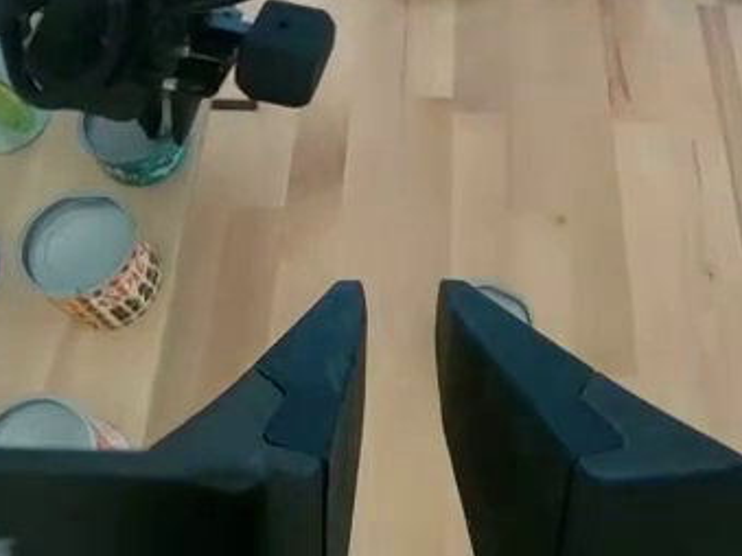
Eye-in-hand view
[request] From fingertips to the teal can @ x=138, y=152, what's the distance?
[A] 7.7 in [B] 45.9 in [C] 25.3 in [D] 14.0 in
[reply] [D]
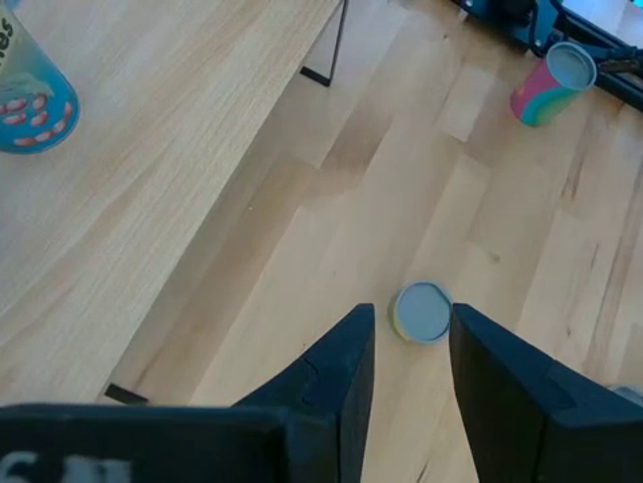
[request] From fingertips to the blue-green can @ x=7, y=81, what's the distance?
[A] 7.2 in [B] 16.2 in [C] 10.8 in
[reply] [C]
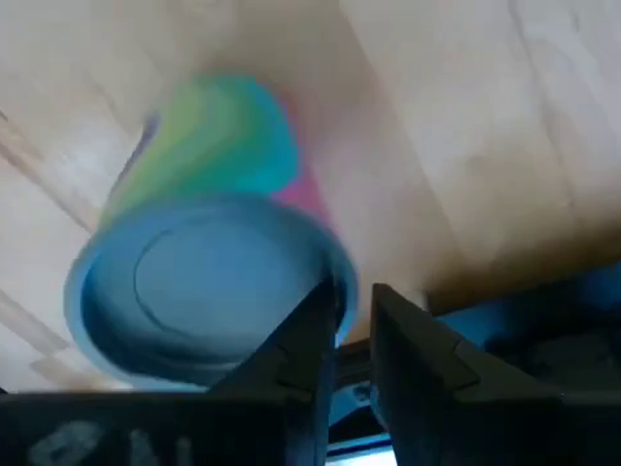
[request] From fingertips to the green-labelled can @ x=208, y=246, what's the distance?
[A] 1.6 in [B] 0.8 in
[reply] [A]
